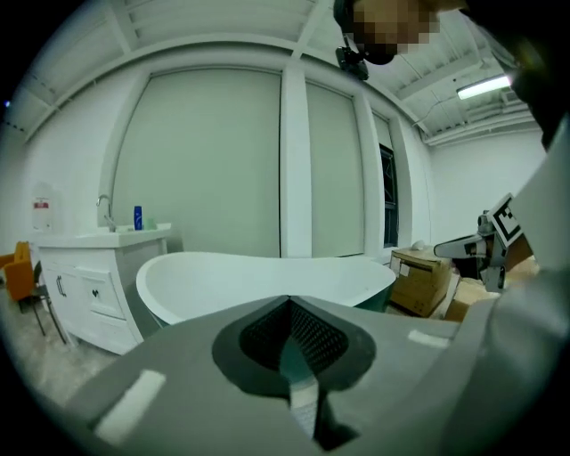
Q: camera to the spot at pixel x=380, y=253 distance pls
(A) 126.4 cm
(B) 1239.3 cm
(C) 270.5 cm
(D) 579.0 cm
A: (A)
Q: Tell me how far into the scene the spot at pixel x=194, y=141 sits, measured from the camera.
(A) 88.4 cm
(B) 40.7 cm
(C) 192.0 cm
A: (A)
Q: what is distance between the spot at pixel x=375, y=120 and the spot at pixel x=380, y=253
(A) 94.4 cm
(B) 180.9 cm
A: (B)
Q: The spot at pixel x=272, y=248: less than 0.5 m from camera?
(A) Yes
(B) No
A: (B)
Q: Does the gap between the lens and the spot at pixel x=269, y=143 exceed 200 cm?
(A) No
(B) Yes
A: (A)
